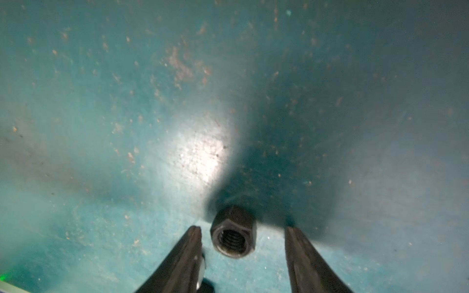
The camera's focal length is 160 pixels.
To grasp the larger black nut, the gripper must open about 2.5 cm.
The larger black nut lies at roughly 8.8 cm from the camera.
